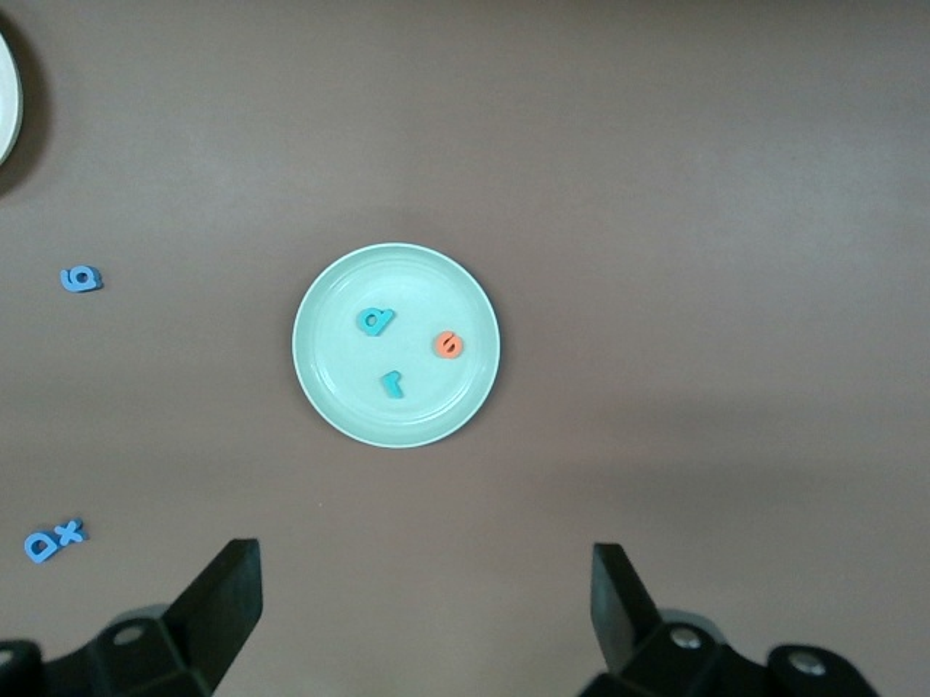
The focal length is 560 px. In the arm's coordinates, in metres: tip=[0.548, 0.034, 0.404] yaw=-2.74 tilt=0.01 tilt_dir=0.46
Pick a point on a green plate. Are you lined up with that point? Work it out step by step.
Green plate: at (334, 392)
Going straight down, the gripper lands at: (456, 364)
Gap right in the image ≈ -0.121 m
Gap up in the image ≈ -0.026 m
Image right, in the arm's axes = (cos(yaw), sin(yaw)) = (cos(-2.74), sin(-2.74)) = (-0.920, -0.391)
Image up, in the arm's axes = (-sin(yaw), cos(yaw)) = (0.391, -0.920)
Move = gap right · image right + gap up · image up = -0.121 · (-0.920, -0.391) + (-0.026) · (0.391, -0.920) = (0.101, 0.071) m
New position = tip + move = (0.548, 0.034) + (0.101, 0.071) = (0.649, 0.105) m
Length of the move = √(0.101² + 0.071²) = 0.123 m
Lined up (within 0.02 m)? 0.123 ≥ 0.02, so no
